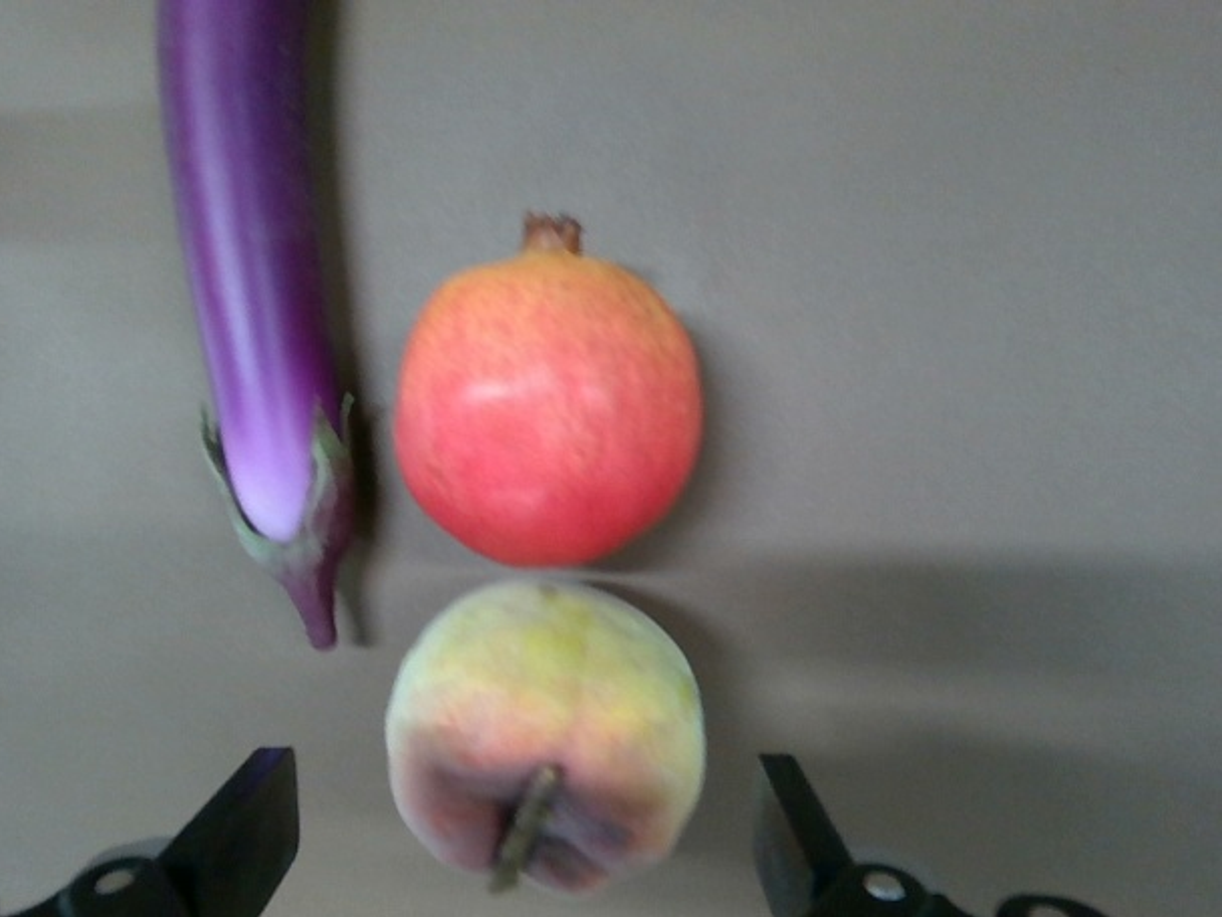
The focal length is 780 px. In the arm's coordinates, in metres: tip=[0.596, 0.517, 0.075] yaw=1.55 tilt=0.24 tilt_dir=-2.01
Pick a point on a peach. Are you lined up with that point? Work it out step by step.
Peach: at (545, 718)
Where the gripper would land: (544, 752)
Gap right in the image ~ 0.000 m
Gap up in the image ~ 0.008 m
Image right, in the arm's axes = (cos(yaw), sin(yaw)) = (cos(1.55), sin(1.55)) = (0.021, 1.000)
Image up, in the arm's axes = (-sin(yaw), cos(yaw)) = (-1.000, 0.021)
Move = gap right * image right + gap up * image up = 0.000 * (0.021, 1.000) + 0.008 * (-1.000, 0.021) = (-0.008, 0.000) m
New position = tip + move = (0.596, 0.517) + (-0.008, 0.000) = (0.588, 0.517) m
Length of the move = sqrt((-0.008)**2 + 0.000**2) = 0.008 m
Lined up (within 0.02 m)? 0.008 < 0.02, so yes
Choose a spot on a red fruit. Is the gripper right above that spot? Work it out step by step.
Red fruit: at (549, 407)
Where the gripper would land: (544, 752)
Gap right in the image ~ 0.002 m
Gap up in the image ~ 0.077 m
Image right, in the arm's axes = (cos(yaw), sin(yaw)) = (cos(1.55), sin(1.55)) = (0.021, 1.000)
Image up, in the arm's axes = (-sin(yaw), cos(yaw)) = (-1.000, 0.021)
Move = gap right * image right + gap up * image up = 0.002 * (0.021, 1.000) + 0.077 * (-1.000, 0.021) = (-0.077, 0.004) m
New position = tip + move = (0.596, 0.517) + (-0.077, 0.004) = (0.519, 0.521) m
Length of the move = sqrt((-0.077)**2 + 0.004**2) = 0.077 m
Lined up (within 0.02 m)? 0.077 >= 0.02, so no
